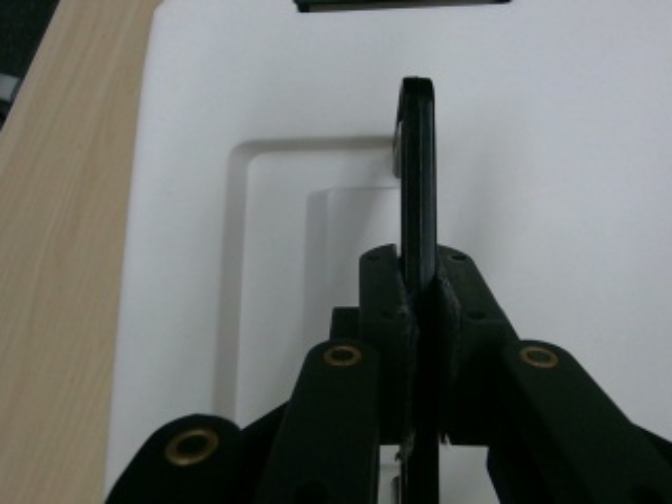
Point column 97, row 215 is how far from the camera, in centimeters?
roughly 42 cm
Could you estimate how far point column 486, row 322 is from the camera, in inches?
roughly 3 in
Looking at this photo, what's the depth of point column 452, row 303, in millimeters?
roughly 81 mm
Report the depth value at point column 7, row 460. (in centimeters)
roughly 40 cm
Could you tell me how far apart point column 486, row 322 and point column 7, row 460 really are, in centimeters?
roughly 46 cm
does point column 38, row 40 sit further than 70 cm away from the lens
yes
